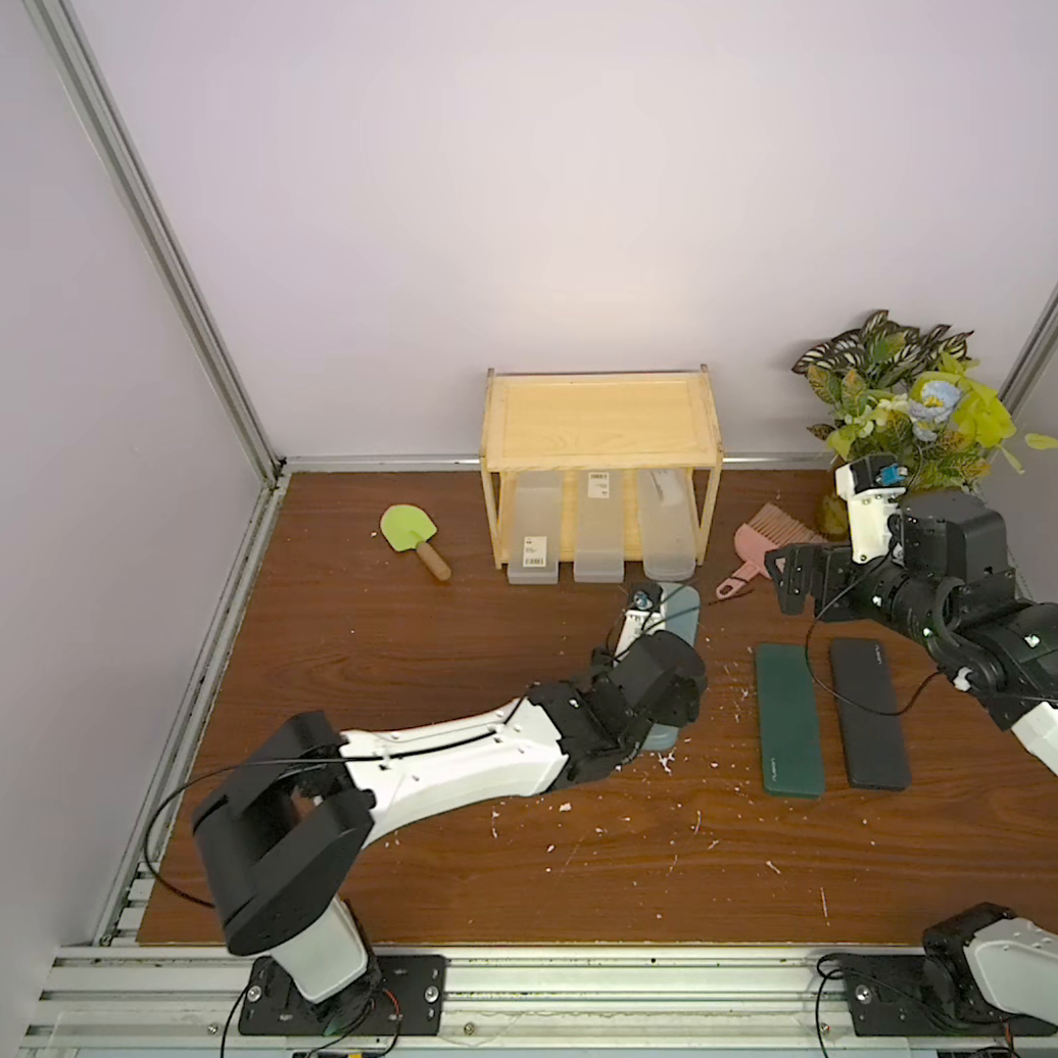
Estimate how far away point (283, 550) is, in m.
1.136
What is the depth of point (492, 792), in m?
0.561
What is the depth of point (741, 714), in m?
0.947
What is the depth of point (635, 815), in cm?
86.8
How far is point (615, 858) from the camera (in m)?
0.839
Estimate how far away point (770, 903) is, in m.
0.808
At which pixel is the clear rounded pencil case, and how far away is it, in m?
(666, 498), 1.146 m
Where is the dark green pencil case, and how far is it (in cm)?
(789, 734), 90.3 cm
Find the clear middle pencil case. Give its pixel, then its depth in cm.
(598, 497), 113.4 cm
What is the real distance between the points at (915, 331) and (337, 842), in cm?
96.5
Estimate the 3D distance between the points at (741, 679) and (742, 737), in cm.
8.0
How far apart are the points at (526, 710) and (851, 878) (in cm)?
48.0
